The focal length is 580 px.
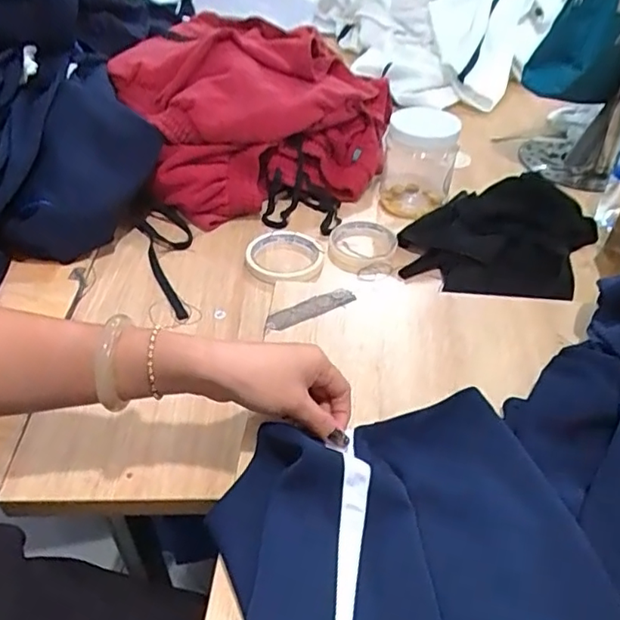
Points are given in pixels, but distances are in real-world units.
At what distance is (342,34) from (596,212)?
723 mm

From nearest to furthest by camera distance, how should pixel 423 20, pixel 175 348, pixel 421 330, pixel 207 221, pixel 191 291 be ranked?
pixel 175 348
pixel 421 330
pixel 191 291
pixel 207 221
pixel 423 20

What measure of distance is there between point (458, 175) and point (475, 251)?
28.8 cm

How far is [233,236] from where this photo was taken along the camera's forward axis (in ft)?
2.437

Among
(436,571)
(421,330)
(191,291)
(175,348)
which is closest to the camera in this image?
(436,571)

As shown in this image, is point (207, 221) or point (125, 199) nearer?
point (125, 199)

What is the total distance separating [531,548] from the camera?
0.363m

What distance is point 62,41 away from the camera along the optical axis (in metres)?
0.735

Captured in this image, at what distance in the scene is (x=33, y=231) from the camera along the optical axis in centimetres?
67.5

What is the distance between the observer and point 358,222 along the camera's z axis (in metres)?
0.771

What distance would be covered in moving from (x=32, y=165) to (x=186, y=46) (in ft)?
0.995

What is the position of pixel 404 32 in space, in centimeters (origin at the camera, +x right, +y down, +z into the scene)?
(18.8, -55.0, 114.3)

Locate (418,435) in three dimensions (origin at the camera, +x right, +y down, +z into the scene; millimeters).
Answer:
(86, 99, 457)

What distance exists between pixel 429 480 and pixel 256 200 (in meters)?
0.473

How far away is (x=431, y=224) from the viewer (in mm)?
764

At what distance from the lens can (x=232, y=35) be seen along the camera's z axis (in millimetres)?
785

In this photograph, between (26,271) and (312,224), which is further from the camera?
(312,224)

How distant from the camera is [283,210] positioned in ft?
2.629

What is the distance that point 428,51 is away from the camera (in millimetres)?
1104

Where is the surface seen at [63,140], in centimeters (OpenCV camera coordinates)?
(-28.9, -20.0, 67.9)

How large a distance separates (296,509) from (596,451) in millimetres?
230

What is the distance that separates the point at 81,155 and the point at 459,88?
681 mm
